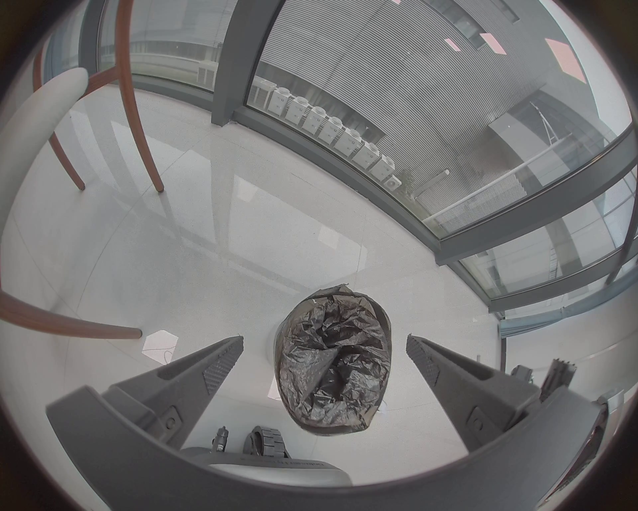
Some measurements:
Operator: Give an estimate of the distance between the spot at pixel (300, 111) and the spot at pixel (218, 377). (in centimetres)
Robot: I'd say 87.4 cm.
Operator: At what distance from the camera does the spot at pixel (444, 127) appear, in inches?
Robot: That's 19.6 in.
